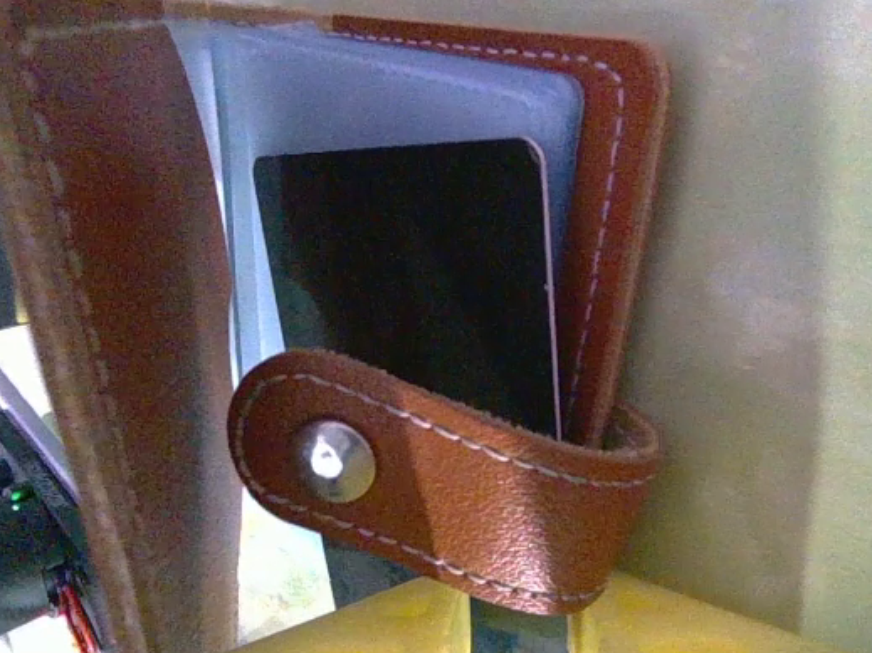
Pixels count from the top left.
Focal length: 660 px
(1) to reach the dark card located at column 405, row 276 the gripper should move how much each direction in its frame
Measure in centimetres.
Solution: left by 1.5 centimeters, up by 4.5 centimeters and forward by 1.1 centimeters
